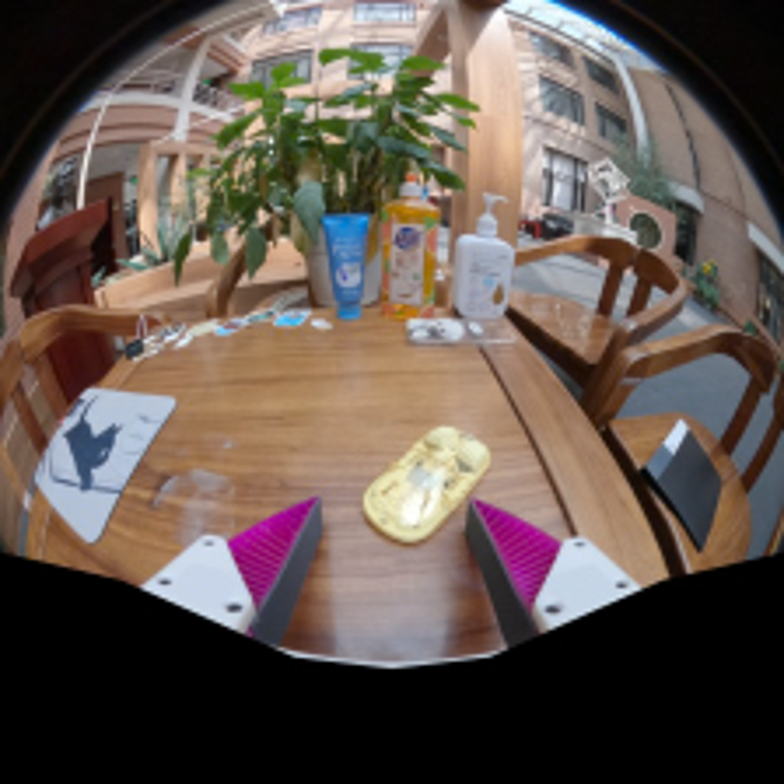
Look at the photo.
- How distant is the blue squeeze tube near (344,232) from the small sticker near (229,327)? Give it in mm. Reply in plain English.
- Straight line: 242 mm.
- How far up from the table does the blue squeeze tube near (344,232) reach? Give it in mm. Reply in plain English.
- It's 151 mm tall.
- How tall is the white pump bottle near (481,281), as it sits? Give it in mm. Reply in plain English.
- It stands 139 mm high.
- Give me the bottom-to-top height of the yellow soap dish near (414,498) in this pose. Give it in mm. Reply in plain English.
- It's 15 mm tall.
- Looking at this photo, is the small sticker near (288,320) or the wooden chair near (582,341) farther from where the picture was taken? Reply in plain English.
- The wooden chair is deeper.
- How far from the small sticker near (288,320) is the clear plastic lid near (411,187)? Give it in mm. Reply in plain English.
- approx 275 mm
